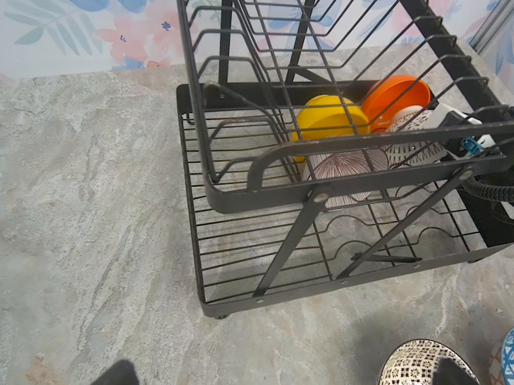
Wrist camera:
Prompt: Vertically, in the tool's frame, how far is it from the tool tip's line to the orange bowl at (x=387, y=92) in centimetres? Answer in a sentence.
Response: In the eye-in-hand camera, the up/down gap between the gripper's aim and the orange bowl at (x=387, y=92) is 2.0 cm up.

Prompt: The gripper needs to line up with the orange bowl at (x=387, y=92); what side-to-side move does that take in centimetres? Answer in a sentence.
Response: The lateral offset of the orange bowl at (x=387, y=92) from the gripper fingertips is 15.7 cm right.

Prompt: Quick check: fingertips to the orange bowl at (x=387, y=92), along the approach axis, how far in centimetres? Answer in a sentence.
Response: Only counting the approach direction, the orange bowl at (x=387, y=92) is forward of the fingertip plane by 40.4 cm.

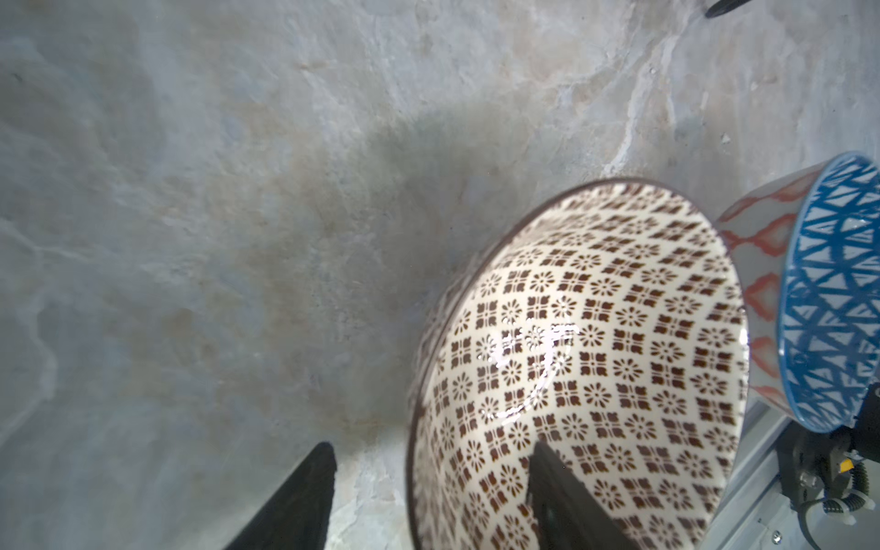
Prompt: Vertically, in the tool's frame, how far is it from the tool tip's line to the cream-brown mosaic bowl at (x=582, y=348) in centimetres? Answer in a sentence.
Response: In the eye-in-hand camera, the up/down gap between the gripper's aim and the cream-brown mosaic bowl at (x=582, y=348) is 0.4 cm up.

Prompt: The gripper needs to line up with the cream-brown mosaic bowl at (x=582, y=348); what side-to-side move does that take in centimetres? Answer in a sentence.
Response: The lateral offset of the cream-brown mosaic bowl at (x=582, y=348) from the gripper fingertips is 6.6 cm right.

Prompt: Quick check: fingertips to the cream-brown mosaic bowl at (x=582, y=348), along the approach axis, how far in centimetres? Answer in a sentence.
Response: Only counting the approach direction, the cream-brown mosaic bowl at (x=582, y=348) is forward of the fingertip plane by 4.5 cm.

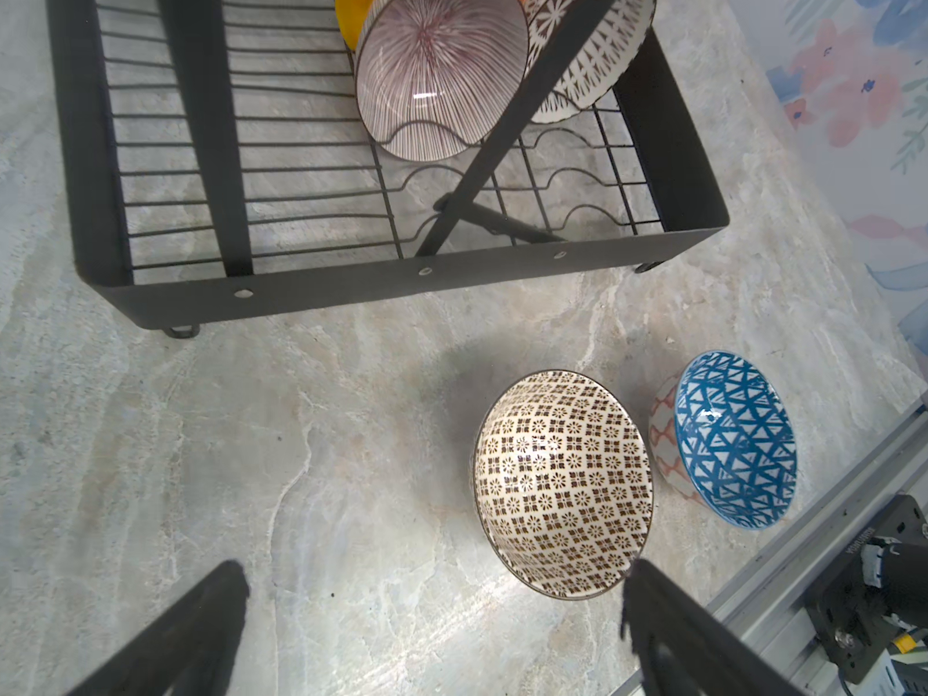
Prompt: Vertically, in the tool's frame, how far is it from the tool tip's line to the pale pink-striped bowl at (x=442, y=51) in centimetres? Answer in a sentence.
Response: In the eye-in-hand camera, the up/down gap between the gripper's aim and the pale pink-striped bowl at (x=442, y=51) is 14.6 cm up.

Prompt: The gripper needs to line up with the pale pink-striped bowl at (x=442, y=51); what side-to-side move does that take in centimetres? Answer in a sentence.
Response: The lateral offset of the pale pink-striped bowl at (x=442, y=51) from the gripper fingertips is 0.9 cm right.

Prompt: Quick check: fingertips to the dish rack at (x=292, y=242), along the approach axis, how far in centimetres? Answer in a sentence.
Response: Only counting the approach direction, the dish rack at (x=292, y=242) is forward of the fingertip plane by 20.6 cm.

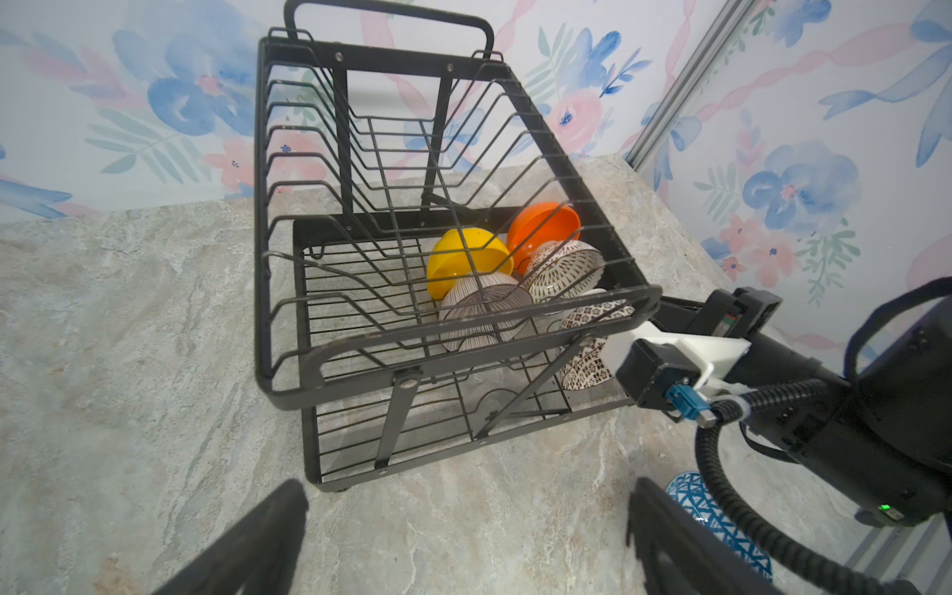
Prompt: The gripper needs to line up with the yellow bowl at (x=487, y=249); what side-to-side move does that take in centimetres? Answer in a sentence.
Response: The lateral offset of the yellow bowl at (x=487, y=249) from the gripper fingertips is 2.7 cm right.

Prompt: Quick check: fingertips to the yellow bowl at (x=487, y=249), along the approach axis, how far in centimetres? Answer in a sentence.
Response: Only counting the approach direction, the yellow bowl at (x=487, y=249) is forward of the fingertip plane by 30.5 cm.

